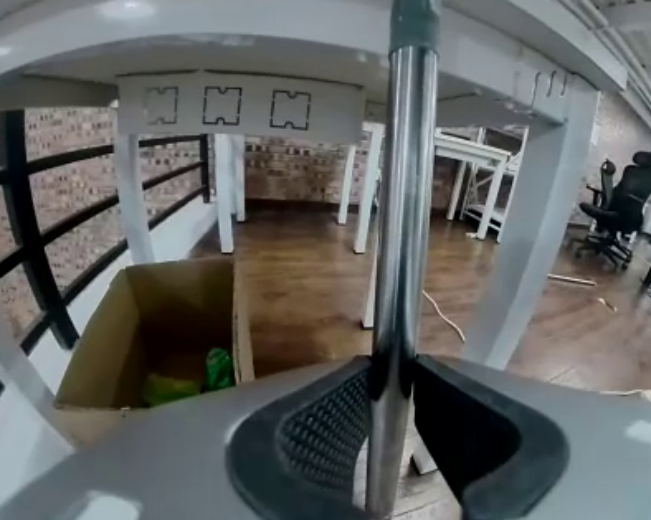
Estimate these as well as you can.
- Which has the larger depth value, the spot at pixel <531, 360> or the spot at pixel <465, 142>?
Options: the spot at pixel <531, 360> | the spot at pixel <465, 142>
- the spot at pixel <465, 142>
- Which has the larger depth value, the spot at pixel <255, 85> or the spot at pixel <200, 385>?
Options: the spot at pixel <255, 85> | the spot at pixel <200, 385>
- the spot at pixel <200, 385>
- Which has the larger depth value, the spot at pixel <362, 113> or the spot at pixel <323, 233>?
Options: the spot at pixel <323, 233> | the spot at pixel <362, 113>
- the spot at pixel <323, 233>
